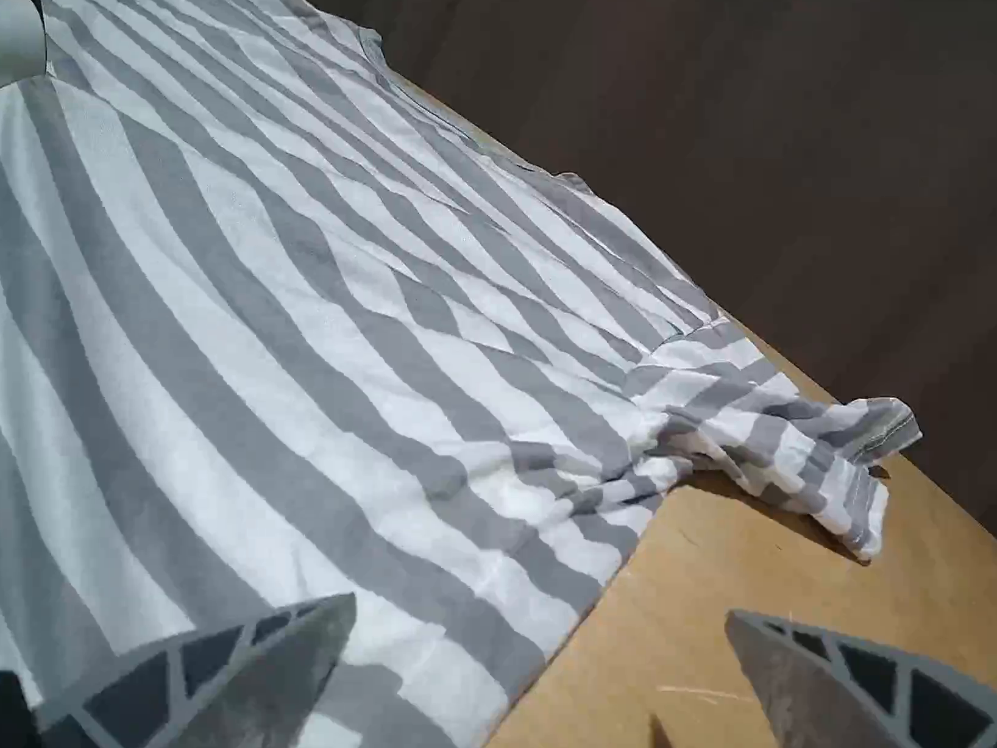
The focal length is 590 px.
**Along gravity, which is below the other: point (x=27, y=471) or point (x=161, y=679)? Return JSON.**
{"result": "point (x=27, y=471)"}

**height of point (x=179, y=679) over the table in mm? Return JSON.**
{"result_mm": 25}

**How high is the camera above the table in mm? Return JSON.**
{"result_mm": 111}

